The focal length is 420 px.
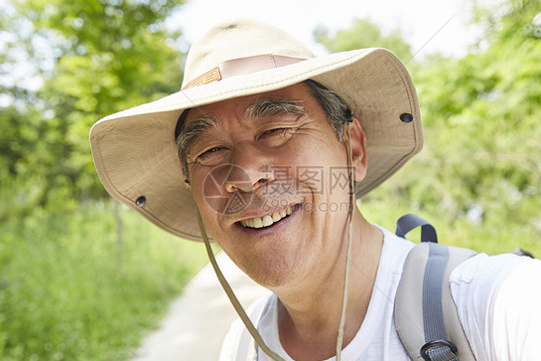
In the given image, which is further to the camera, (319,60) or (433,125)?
(433,125)

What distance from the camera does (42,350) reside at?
15.2 ft

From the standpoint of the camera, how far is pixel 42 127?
9.19m

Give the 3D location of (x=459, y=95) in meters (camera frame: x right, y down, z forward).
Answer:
(2.02, -0.90, 4.43)

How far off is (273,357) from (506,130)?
4.02 metres

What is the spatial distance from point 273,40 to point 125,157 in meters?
0.68

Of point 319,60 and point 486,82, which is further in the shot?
point 486,82

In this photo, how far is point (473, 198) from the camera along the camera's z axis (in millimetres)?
5639

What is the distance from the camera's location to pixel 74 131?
4.86 metres

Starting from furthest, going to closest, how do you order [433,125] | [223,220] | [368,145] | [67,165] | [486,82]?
[67,165] → [433,125] → [486,82] → [368,145] → [223,220]

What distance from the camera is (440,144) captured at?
5.06 meters

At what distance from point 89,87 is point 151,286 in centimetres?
356

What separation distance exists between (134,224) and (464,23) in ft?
23.4

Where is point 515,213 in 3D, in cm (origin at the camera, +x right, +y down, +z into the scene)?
(282, 38, 470)

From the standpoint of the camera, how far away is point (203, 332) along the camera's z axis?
5.37m

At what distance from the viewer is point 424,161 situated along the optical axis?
4569 millimetres

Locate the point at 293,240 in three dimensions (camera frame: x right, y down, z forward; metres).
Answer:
(0.07, 0.18, 1.25)

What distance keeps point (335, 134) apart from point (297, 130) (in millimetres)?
149

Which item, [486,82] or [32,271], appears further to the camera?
[32,271]

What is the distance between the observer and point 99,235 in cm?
872

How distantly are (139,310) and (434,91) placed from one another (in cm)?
490

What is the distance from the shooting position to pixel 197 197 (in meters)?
1.42

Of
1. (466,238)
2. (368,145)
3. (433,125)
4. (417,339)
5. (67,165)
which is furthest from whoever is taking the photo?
(67,165)
